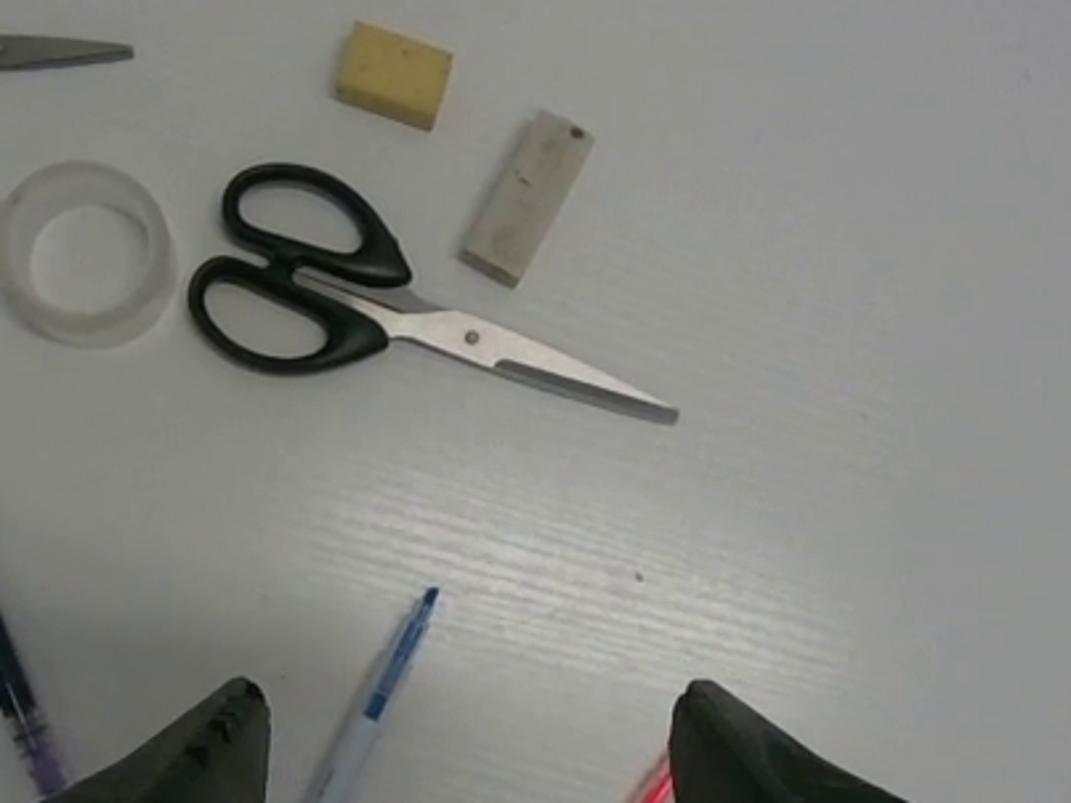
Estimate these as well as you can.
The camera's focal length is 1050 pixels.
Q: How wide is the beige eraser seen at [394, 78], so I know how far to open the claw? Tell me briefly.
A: Side to side, the width of the beige eraser seen at [394, 78] is about 3.2 cm.
